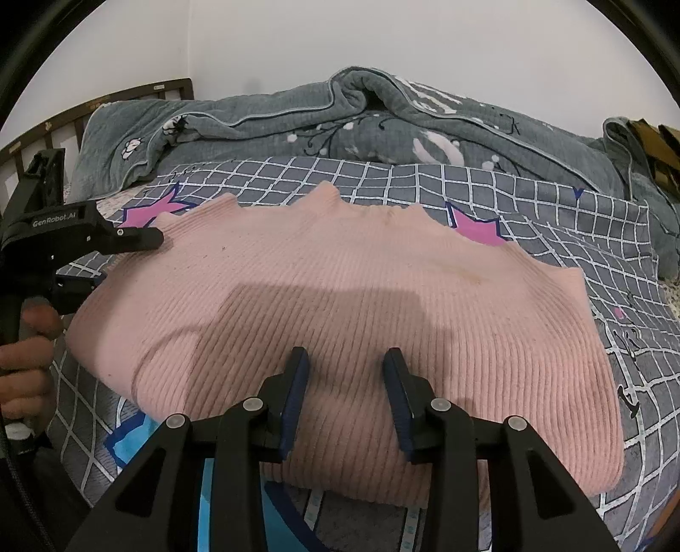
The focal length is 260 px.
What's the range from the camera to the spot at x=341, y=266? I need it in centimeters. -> Relative to the camera, the spot at x=341, y=266 sits at a depth of 18.3 cm.
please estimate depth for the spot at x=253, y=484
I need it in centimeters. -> The spot at x=253, y=484 sits 4.8 cm from the camera.
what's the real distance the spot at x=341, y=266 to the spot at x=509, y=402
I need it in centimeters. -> The spot at x=341, y=266 and the spot at x=509, y=402 are 13.6 cm apart.
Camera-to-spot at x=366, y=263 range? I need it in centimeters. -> From where the picture was taken, the spot at x=366, y=263 is about 18.7 cm away.
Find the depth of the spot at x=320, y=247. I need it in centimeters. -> From the viewpoint of this photo, the spot at x=320, y=247 is 20.4 cm away.
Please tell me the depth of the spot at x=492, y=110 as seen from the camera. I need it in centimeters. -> The camera's distance to the spot at x=492, y=110 comes out to 42.1 cm.
